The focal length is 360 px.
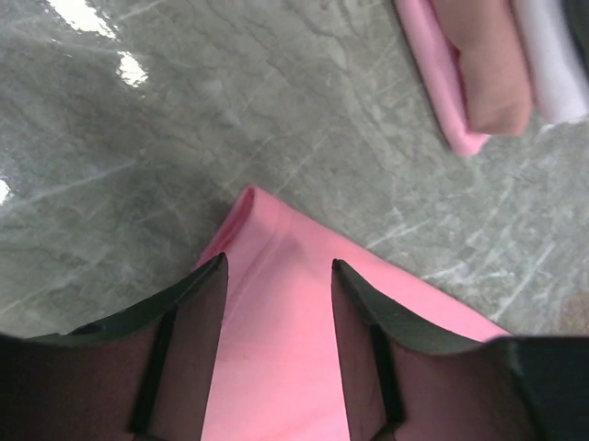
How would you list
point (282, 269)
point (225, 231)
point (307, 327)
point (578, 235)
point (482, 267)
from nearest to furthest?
point (225, 231) < point (282, 269) < point (307, 327) < point (482, 267) < point (578, 235)

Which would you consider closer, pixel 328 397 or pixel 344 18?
pixel 344 18

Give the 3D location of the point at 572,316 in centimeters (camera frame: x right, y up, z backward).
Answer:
(36.6, -12.3, -46.6)

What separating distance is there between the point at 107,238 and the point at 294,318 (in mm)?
110

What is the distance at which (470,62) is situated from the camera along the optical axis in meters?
0.17

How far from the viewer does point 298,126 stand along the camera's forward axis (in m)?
0.17

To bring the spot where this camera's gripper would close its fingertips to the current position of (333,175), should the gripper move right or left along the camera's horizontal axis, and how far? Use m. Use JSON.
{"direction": "right", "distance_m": 0.028}

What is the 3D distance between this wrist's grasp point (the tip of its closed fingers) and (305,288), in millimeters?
60

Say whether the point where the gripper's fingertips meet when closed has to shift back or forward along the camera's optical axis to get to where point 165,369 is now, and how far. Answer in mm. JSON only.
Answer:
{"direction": "back", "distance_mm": 70}

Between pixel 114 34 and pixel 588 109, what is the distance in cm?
21.4

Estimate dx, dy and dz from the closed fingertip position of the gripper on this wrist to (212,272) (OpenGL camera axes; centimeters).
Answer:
(-2.2, 0.1, 2.6)

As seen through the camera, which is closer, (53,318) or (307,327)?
(53,318)

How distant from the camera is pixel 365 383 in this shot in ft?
0.25

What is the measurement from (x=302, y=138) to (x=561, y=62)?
0.12 m

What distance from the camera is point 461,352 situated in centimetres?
4.1

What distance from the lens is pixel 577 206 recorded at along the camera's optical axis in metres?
0.36

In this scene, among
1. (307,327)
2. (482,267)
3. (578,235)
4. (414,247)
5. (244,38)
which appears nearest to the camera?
(244,38)

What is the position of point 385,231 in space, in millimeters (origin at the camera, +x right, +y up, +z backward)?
(59, -6, -231)

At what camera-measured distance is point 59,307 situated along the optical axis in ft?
0.49

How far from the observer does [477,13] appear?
15.2 centimetres

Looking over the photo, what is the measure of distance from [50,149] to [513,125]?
0.21 metres

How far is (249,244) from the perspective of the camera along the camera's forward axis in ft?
0.57

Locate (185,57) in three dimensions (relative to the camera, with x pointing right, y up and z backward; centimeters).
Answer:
(-4.2, 6.5, -14.0)

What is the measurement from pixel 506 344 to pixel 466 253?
28.0 centimetres

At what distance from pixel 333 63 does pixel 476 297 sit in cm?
25.1

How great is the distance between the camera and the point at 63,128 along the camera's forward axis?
129 mm

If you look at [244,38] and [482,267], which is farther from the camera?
[482,267]
